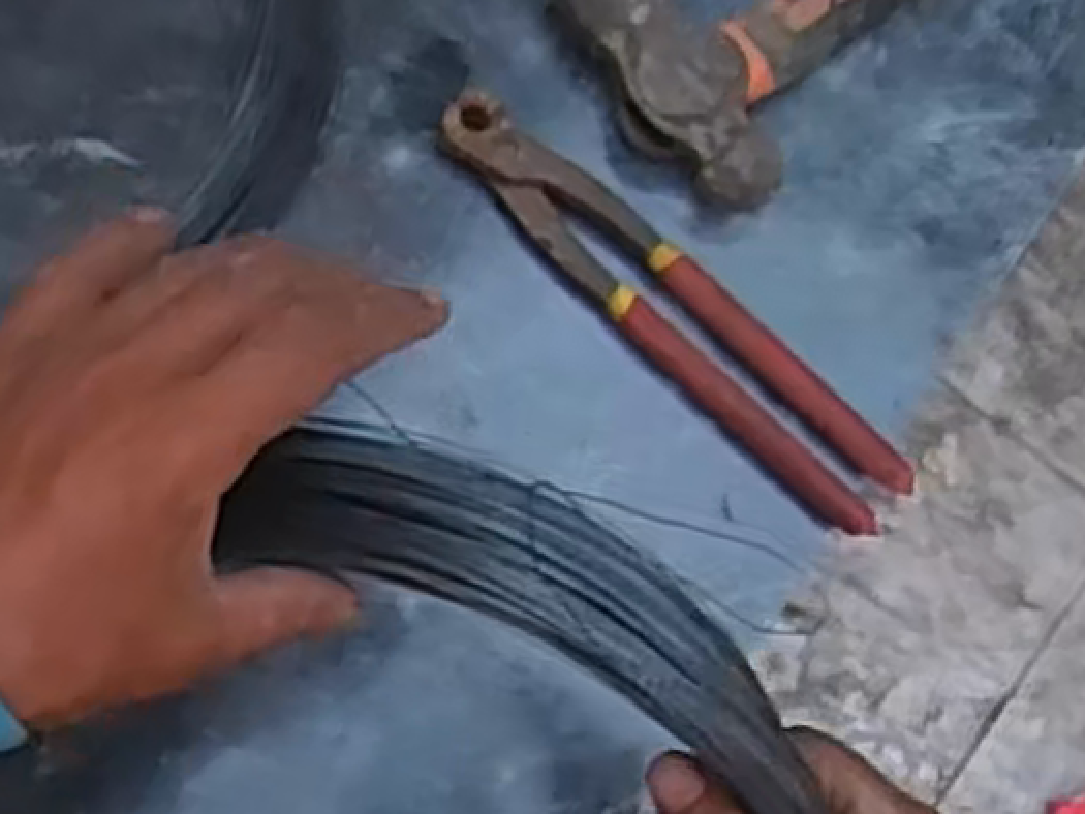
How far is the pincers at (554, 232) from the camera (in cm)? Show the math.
Edge pixels: (440, 115), (878, 526)
Real size ≈ 22.5 cm
Apparent size = √((878 − 440)² + (526 − 115)²) = 601 px
Focal length ≈ 1610 px
Distance from the camera = focal length × real size ÷ apparent size = 1610 × 22.5 ÷ 601 = 60.3 cm
